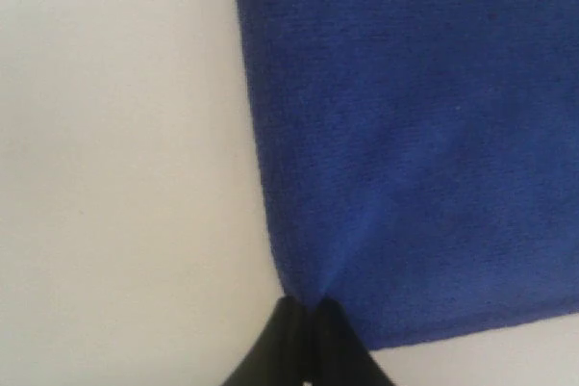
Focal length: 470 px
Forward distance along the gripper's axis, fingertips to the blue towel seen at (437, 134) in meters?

0.019 m

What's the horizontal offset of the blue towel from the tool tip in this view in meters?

0.034 m right

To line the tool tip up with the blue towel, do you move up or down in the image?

Up

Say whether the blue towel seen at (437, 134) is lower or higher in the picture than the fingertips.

Higher

